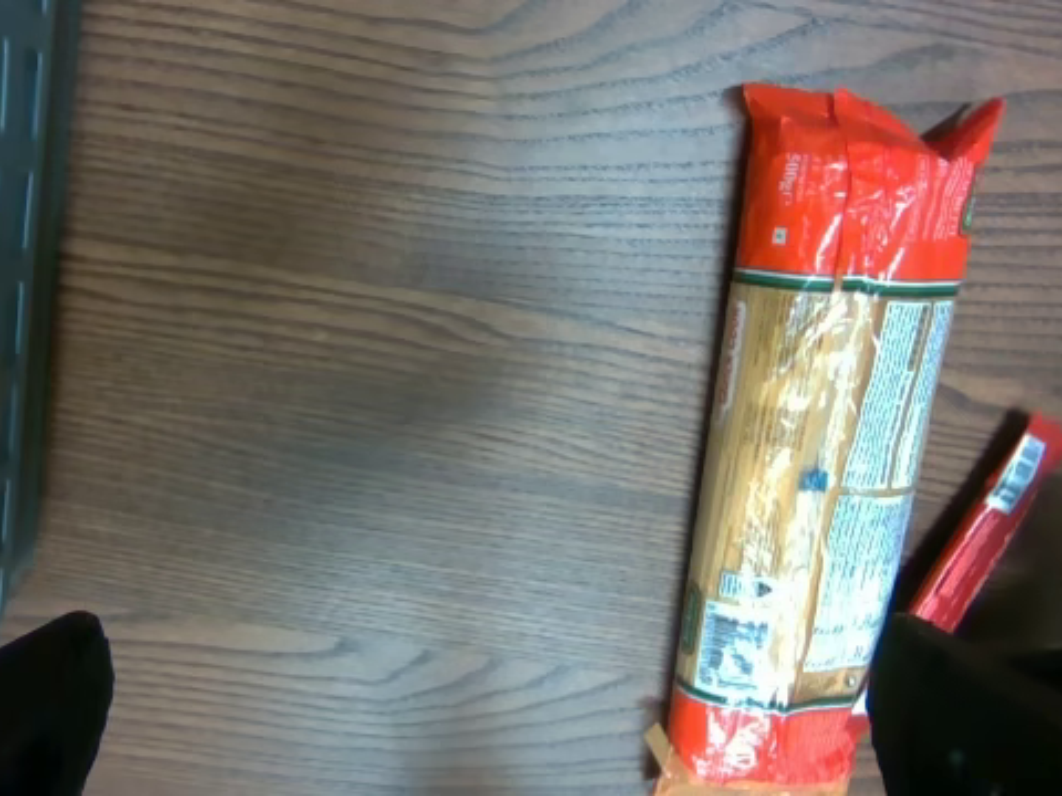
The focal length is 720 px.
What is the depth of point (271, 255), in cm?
28.2
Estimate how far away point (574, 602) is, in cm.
32.4
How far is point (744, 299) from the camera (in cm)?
27.5
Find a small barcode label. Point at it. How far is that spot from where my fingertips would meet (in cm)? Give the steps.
Where the fingertips would meet: at (472, 654), depth ≈ 9.5 cm
Small barcode label: at (1018, 474), depth ≈ 30.4 cm
Forward = object depth − fingertip depth = 30.4 − 9.5 = 20.9 cm
Right of the fingertips ≈ 23.2 cm
Down from the fingertips ≈ -0.2 cm
Total distance = √(forward² + right² + down²) = √(20.9² + 23.2² + (-0.2)²) = 31.2 cm
